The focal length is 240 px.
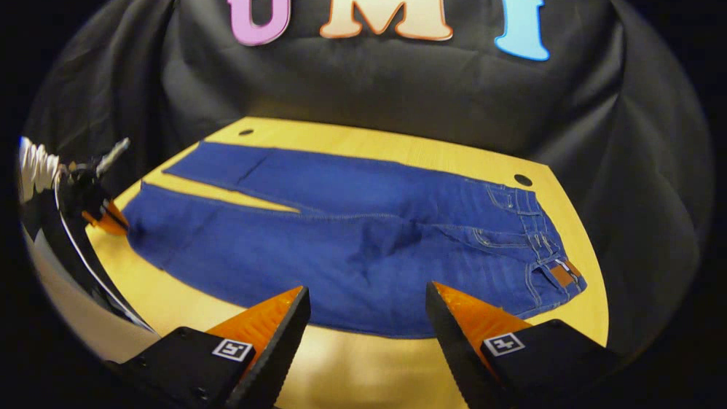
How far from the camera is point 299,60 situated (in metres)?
0.56

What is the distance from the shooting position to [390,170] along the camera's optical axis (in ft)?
1.67

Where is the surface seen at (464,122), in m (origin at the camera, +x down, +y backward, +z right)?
(-0.280, -0.624, 0.308)

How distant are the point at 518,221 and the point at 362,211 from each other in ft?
0.98

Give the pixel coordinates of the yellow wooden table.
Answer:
[352, 387]

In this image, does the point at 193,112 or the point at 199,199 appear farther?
the point at 193,112

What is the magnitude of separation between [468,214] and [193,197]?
1.807 feet

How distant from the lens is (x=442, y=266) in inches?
12.62

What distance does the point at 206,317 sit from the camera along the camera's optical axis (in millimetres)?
229

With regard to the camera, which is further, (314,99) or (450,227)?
(314,99)

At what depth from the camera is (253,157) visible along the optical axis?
53.0 centimetres

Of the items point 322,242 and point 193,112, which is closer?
point 322,242

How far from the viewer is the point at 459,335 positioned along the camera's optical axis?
8.6 cm

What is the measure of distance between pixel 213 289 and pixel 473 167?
632 millimetres

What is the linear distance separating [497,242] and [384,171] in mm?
286

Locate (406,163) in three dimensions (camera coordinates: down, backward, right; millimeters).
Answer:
(-111, -551, 103)

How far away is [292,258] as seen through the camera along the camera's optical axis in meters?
0.32

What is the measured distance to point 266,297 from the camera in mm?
274
